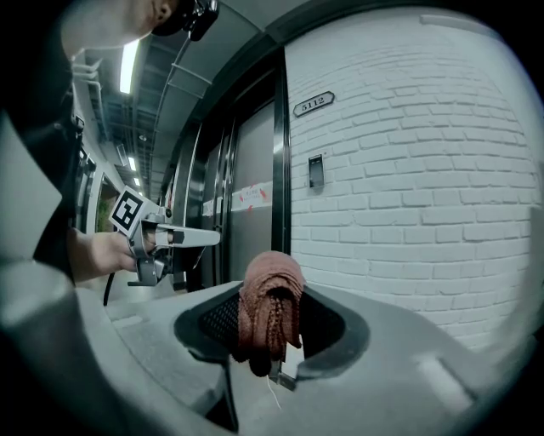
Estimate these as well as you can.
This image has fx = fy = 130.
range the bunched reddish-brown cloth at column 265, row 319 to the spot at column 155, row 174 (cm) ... 550.5
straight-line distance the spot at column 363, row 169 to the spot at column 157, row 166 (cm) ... 490.7
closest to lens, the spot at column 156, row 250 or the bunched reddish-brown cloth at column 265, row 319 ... bunched reddish-brown cloth at column 265, row 319
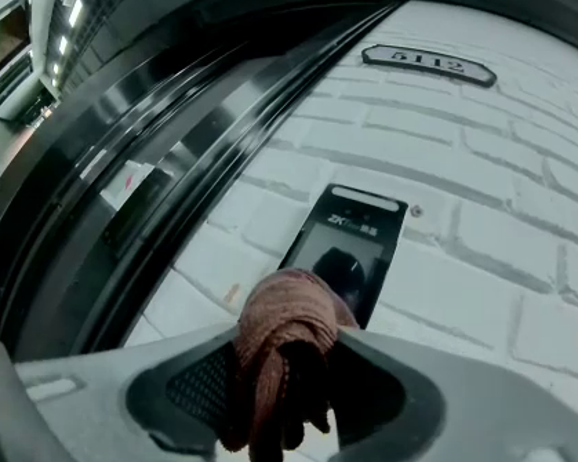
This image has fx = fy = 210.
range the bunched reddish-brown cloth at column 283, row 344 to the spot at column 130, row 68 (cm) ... 242.8
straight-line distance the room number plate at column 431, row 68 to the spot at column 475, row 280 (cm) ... 37.5
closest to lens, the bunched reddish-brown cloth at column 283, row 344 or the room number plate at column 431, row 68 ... bunched reddish-brown cloth
